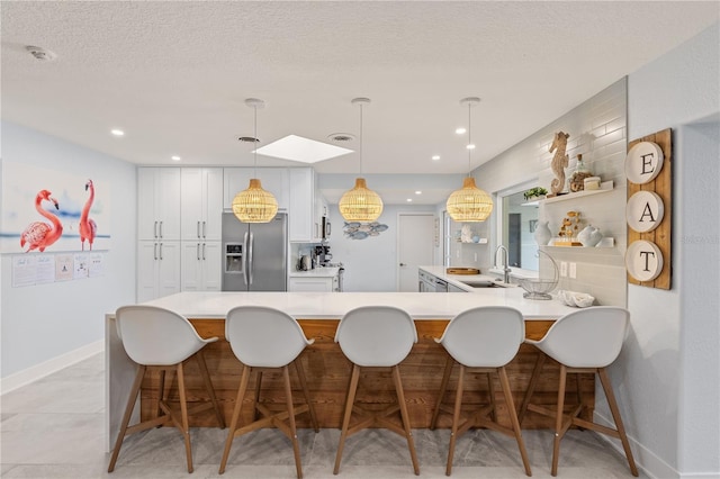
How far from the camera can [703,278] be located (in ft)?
6.35

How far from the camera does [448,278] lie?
4613 millimetres

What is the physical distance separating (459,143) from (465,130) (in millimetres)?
450

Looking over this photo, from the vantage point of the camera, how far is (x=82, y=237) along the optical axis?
13.2 feet

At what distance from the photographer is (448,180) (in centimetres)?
571

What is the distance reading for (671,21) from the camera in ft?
5.68

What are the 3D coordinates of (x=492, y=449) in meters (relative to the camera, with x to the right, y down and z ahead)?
(0.82, 1.30, 2.33)

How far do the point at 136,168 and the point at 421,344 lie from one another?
14.9 feet

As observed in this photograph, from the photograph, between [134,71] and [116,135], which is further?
[116,135]

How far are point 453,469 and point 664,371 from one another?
1251mm

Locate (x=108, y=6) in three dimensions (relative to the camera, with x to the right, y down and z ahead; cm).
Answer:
(-108, -101, 163)

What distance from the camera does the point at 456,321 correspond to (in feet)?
6.75

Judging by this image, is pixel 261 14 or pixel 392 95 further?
pixel 392 95

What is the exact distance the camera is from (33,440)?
2430 millimetres

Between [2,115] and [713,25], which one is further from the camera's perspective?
[2,115]

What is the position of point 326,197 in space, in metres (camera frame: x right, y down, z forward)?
(-0.57, -0.72, 6.47)

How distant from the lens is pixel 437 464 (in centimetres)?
217

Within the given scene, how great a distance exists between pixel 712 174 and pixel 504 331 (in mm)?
1327

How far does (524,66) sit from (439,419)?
2.28 m

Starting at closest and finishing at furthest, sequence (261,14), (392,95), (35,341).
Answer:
(261,14)
(392,95)
(35,341)

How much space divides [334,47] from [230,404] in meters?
2.33

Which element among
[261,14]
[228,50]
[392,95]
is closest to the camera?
[261,14]

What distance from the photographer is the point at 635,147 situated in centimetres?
219
